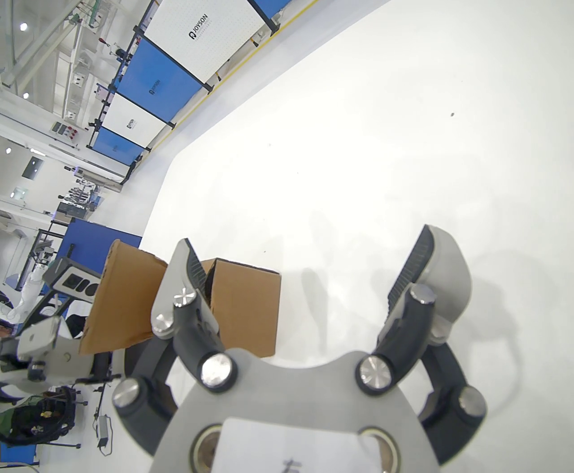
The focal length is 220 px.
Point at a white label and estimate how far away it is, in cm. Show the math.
Pixel: (291, 443)
Endpoints: (217, 445), (380, 445)
Apparent span = 380 - 217 = 163 px
Physical span ≈ 3.4 cm
Distance = focal length · physical span / apparent span = 220 · 3.4 / 163 = 4.6 cm
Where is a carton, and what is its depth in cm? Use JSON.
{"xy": [244, 308], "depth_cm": 19.5}
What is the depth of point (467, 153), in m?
0.168
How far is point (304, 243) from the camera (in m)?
0.237
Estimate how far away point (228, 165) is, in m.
0.435
